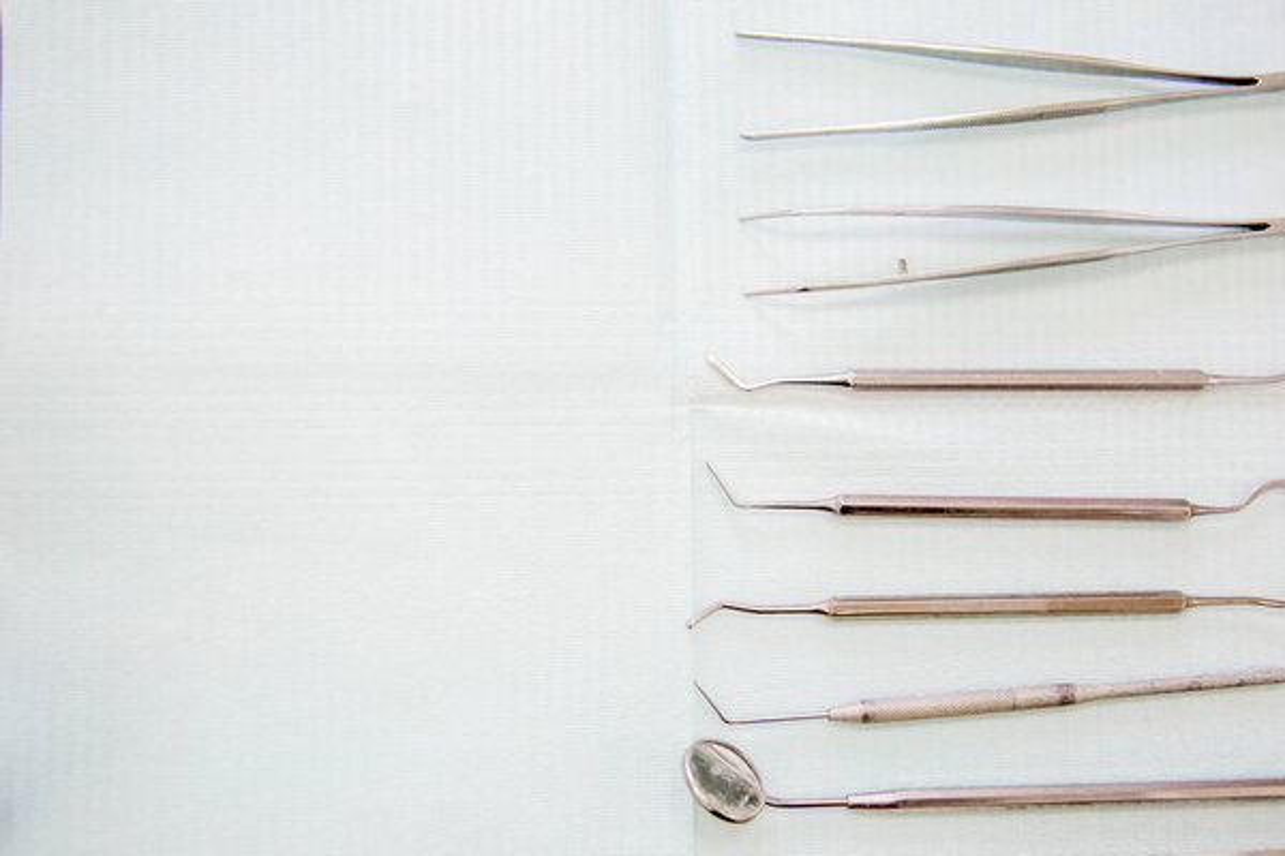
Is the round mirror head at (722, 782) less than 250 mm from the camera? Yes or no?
no
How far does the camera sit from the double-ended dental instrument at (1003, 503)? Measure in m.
0.338 m
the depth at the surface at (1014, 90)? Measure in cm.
35.6 cm
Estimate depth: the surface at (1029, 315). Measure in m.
0.349 m
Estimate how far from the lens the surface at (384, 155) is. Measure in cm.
35.1 cm
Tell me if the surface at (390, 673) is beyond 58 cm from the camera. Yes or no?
no
